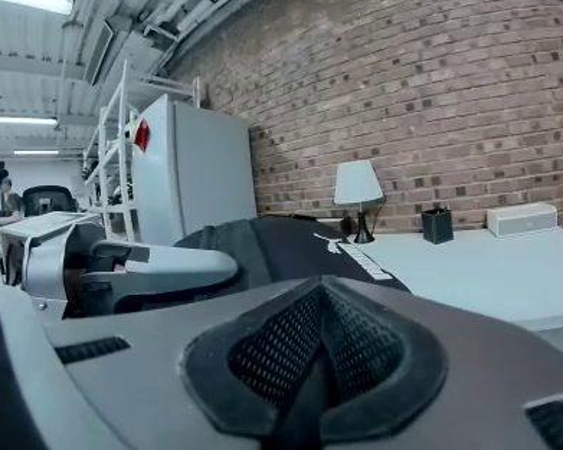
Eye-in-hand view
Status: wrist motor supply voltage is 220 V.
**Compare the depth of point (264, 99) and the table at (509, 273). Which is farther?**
Point (264, 99).

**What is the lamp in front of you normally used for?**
Giving light

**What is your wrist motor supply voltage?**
My wrist motor supply voltage is 220 V.

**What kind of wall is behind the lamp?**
A brick wall

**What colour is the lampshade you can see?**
White

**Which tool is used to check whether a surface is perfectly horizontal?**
A spirit level

